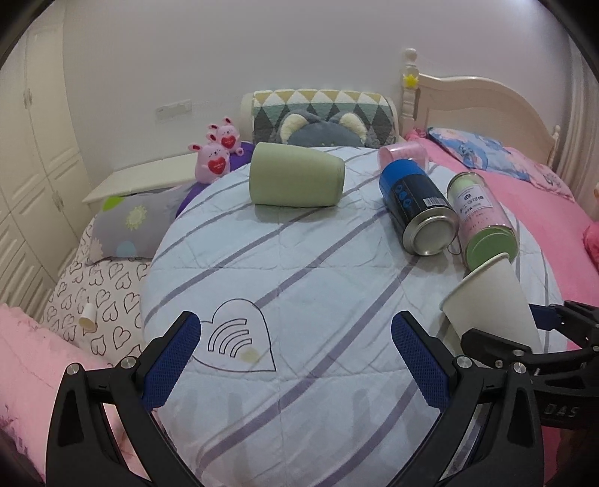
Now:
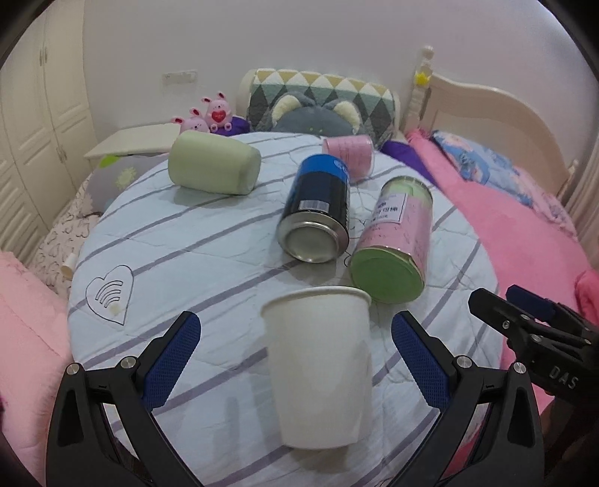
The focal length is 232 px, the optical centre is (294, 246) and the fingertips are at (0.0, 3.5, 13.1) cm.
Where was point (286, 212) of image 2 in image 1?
[406, 213]
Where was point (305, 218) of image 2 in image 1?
[433, 213]
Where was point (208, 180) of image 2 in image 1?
[298, 193]
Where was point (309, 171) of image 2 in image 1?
[404, 175]
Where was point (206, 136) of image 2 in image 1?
[283, 147]
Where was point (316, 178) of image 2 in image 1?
[418, 180]
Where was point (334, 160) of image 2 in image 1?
[415, 164]
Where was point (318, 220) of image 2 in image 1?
[444, 213]
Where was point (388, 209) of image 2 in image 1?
[476, 198]
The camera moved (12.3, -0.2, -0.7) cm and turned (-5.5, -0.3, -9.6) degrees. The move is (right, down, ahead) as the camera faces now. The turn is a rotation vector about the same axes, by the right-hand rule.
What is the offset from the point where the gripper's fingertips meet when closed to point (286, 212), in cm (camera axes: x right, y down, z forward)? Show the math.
Same point in image 1: (406, 213)
Lens distortion: too large to triangulate
Depth: about 19.8 cm
Right of the camera = (x - centre x) * depth / focal length = (286 - 294) * 19.8 / 232 = -0.7 cm
Down from the camera = (y - centre y) * depth / focal length = (212 - 246) * 19.8 / 232 = -2.9 cm
From the fingertips = (right, down, depth) - fingertips = (-0.7, -2.9, 19.8) - (0.0, 3.5, 13.1) = (-0.7, -6.4, 6.7) cm
Between the fingers? no
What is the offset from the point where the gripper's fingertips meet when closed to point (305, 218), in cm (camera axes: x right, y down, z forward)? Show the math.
Same point in image 1: (433, 213)
Lens distortion: too large to triangulate
Depth: about 18.5 cm
Right of the camera = (x - centre x) * depth / focal length = (305 - 294) * 18.5 / 232 = 0.9 cm
Down from the camera = (y - centre y) * depth / focal length = (218 - 246) * 18.5 / 232 = -2.2 cm
From the fingertips = (right, down, depth) - fingertips = (0.9, -2.2, 18.5) - (0.0, 3.5, 13.1) = (0.9, -5.7, 5.4) cm
Between the fingers? no
